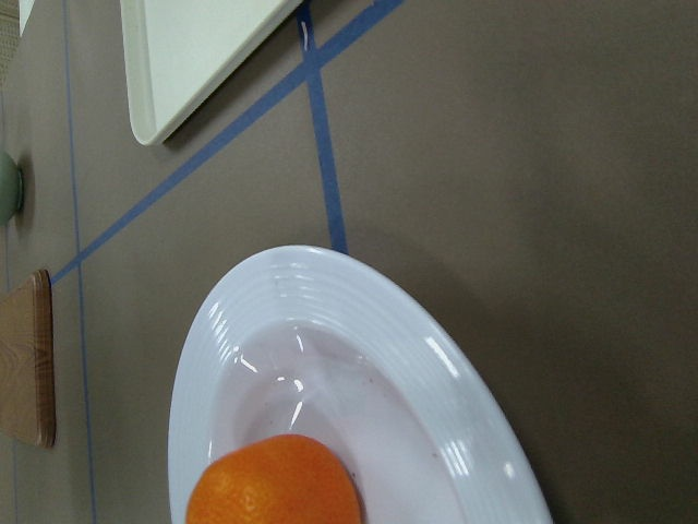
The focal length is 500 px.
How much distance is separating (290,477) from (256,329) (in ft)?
0.206

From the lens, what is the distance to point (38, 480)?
0.655 m

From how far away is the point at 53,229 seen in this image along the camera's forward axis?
0.595 metres

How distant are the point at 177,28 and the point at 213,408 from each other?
258 mm

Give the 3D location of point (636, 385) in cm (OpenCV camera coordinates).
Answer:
(7.9, 3.5, 13.9)

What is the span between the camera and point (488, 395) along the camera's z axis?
0.432 ft

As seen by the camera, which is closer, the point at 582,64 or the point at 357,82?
the point at 582,64

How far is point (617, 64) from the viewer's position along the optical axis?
0.143 m

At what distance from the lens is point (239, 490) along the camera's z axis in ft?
0.597

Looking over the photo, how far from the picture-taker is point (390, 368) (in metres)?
0.158

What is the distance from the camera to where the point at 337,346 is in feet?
0.614

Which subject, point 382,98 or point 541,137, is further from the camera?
point 382,98

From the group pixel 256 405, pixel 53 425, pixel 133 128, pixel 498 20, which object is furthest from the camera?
pixel 53 425

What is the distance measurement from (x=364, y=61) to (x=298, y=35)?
53 mm

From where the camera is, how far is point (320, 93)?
9.38 inches

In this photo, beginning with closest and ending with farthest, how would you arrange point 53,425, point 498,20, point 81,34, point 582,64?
point 582,64 → point 498,20 → point 81,34 → point 53,425

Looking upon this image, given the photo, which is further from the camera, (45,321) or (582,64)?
(45,321)

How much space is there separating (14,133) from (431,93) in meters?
0.800

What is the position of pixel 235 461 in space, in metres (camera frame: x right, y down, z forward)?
(-0.044, 0.077, 0.194)

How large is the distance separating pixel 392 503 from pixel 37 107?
69.8cm

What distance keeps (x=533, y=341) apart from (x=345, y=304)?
63 mm

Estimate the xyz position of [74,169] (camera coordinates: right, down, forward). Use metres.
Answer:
(-0.292, -0.096, 0.534)

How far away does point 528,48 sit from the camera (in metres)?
0.162
